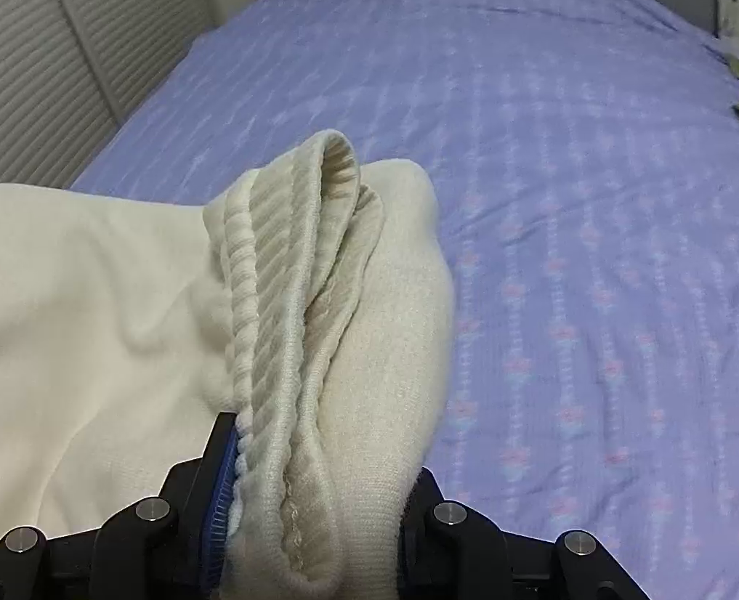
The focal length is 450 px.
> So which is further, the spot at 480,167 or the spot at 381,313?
spot at 480,167
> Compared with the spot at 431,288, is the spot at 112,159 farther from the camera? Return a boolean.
True
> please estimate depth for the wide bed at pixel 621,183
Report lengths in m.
0.549
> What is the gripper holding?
The gripper is holding a folded cream-colored piece of fabric with a ribbed edge.
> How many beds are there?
One bed
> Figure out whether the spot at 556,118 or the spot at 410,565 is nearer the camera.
spot at 410,565
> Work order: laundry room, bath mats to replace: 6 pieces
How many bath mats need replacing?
6 pieces
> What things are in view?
A cream-colored fabric item, a bed with a purple patterned cover, a slatted grey panel and a black gripper are in view.
